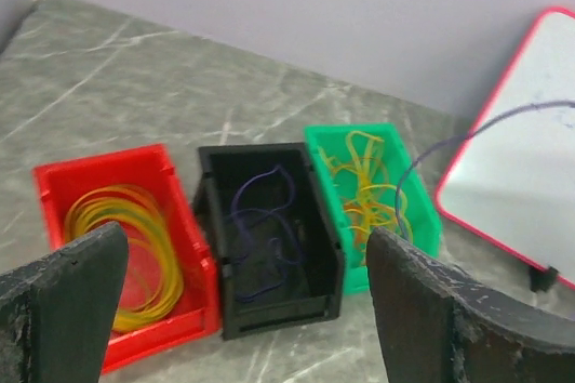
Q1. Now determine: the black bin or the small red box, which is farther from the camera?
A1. The black bin.

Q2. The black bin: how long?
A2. ~7.1 inches.

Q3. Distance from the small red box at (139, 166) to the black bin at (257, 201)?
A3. ~5.8 inches.

